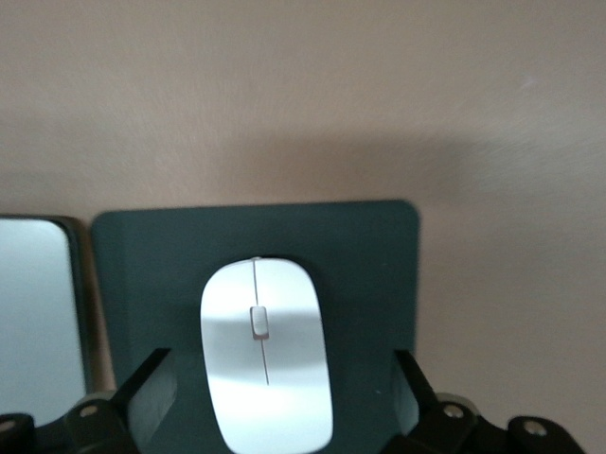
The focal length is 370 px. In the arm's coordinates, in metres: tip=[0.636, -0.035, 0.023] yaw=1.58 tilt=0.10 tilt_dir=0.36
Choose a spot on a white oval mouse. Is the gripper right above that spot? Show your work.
White oval mouse: at (267, 355)
Spot straight below the gripper: (283, 356)
Error right in the image ≈ -0.008 m
Error up in the image ≈ 0.001 m
Image right, in the arm's axes = (cos(yaw), sin(yaw)) = (cos(1.58), sin(1.58)) = (-0.009, 1.000)
Image up, in the arm's axes = (-sin(yaw), cos(yaw)) = (-1.000, -0.009)
Move = error right · image right + error up · image up = -0.008 · (-0.009, 1.000) + 0.001 · (-1.000, -0.009) = (-0.001, -0.008) m
New position = tip + move = (0.636, -0.035) + (-0.001, -0.008) = (0.635, -0.043) m
Length of the move = √((-0.001)² + (-0.008)²) = 0.008 m
Lined up (within 0.02 m)? 0.008 < 0.02, so yes
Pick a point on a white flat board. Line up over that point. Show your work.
White flat board: at (33, 303)
Spot straight below the gripper: (283, 356)
Error right in the image ≈ -0.117 m
Error up in the image ≈ 0.028 m
Image right, in the arm's axes = (cos(yaw), sin(yaw)) = (cos(1.58), sin(1.58)) = (-0.009, 1.000)
Image up, in the arm's axes = (-sin(yaw), cos(yaw)) = (-1.000, -0.009)
Move = error right · image right + error up · image up = -0.117 · (-0.009, 1.000) + 0.028 · (-1.000, -0.009) = (-0.027, -0.117) m
New position = tip + move = (0.636, -0.035) + (-0.027, -0.117) = (0.609, -0.152) m
Length of the move = √((-0.027)² + (-0.117)²) = 0.120 m
Lined up before moving (within 0.02 m)? 0.120 ≥ 0.02, so no
